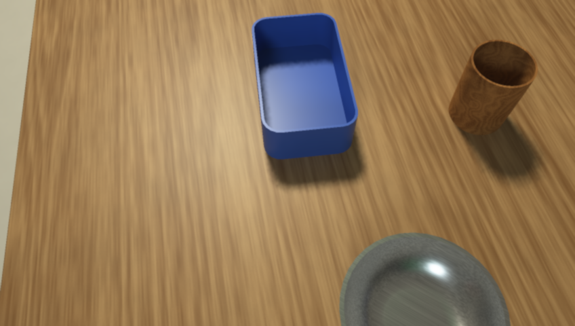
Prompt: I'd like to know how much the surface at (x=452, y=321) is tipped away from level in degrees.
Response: 1 degree

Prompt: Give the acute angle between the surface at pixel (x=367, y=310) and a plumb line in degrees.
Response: 62 degrees

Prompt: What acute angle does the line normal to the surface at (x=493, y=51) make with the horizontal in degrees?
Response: 0 degrees

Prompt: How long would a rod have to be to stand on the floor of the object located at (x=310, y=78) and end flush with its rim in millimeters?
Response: 37 millimetres

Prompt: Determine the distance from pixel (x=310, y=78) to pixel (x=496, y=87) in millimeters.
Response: 161 millimetres

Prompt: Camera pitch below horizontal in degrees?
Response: 59 degrees

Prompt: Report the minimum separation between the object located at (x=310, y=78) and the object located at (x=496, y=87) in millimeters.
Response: 90 millimetres

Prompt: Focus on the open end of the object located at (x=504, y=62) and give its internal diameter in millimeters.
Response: 47 millimetres

